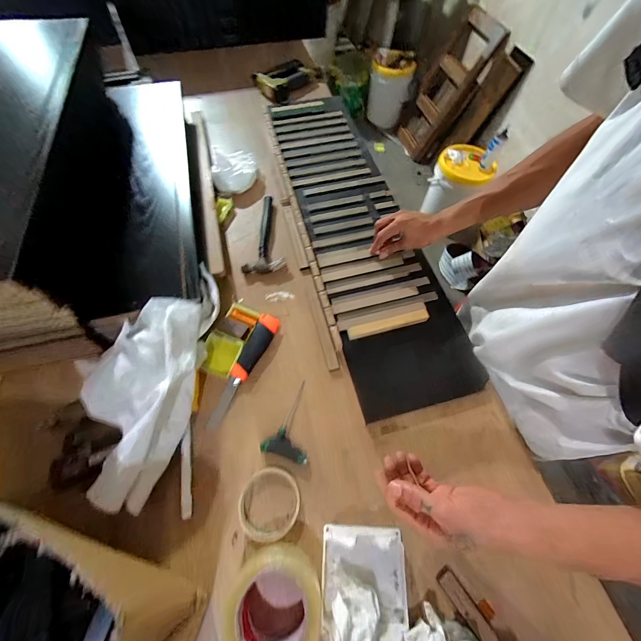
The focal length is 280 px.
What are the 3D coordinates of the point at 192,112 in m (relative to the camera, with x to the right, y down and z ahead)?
(-0.387, -0.627, 0.846)

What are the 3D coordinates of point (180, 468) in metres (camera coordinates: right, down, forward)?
(-0.211, 0.222, 0.422)

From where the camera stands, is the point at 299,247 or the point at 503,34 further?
the point at 503,34

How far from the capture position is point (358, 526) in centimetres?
40.6

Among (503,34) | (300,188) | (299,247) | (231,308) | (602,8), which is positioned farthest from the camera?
(503,34)

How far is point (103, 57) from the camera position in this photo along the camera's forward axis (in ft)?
3.225

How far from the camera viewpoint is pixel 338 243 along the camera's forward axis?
2.034 ft

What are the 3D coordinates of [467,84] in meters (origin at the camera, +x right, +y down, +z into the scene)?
(1.009, -1.619, 1.930)

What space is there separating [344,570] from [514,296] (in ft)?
1.418

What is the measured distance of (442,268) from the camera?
5.451 feet

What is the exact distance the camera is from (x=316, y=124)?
830 millimetres

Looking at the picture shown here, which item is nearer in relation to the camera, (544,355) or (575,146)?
(544,355)

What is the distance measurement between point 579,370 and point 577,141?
1.057 ft

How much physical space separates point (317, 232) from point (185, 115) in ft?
2.065

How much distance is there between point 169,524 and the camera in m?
0.391

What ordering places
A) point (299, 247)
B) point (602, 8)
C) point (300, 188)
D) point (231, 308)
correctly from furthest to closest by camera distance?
point (602, 8)
point (300, 188)
point (299, 247)
point (231, 308)

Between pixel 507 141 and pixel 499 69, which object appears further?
pixel 499 69

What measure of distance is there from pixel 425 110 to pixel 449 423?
8.391 feet

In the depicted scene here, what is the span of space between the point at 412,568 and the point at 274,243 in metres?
0.608

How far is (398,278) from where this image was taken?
57.1 cm

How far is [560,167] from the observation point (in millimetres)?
399

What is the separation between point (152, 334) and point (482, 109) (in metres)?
2.459

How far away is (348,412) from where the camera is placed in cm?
47.3
